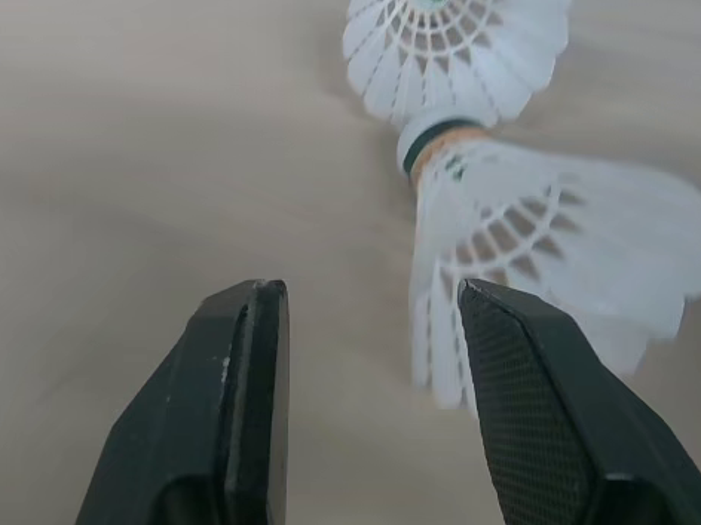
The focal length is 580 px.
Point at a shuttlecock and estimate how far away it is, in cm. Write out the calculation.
Position in the image: (456, 14)
Edges: (348, 23), (567, 16)
Apparent span = sqrt((567 - 348)^2 + (23 - 16)^2) = 219 px
Physical span: about 6.6 cm
Distance from the camera = focal length * physical span / apparent span = 580 * 6.6 / 219 = 17.5 cm
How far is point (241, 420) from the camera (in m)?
0.06
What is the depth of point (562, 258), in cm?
13.3
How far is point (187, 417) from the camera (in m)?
0.06
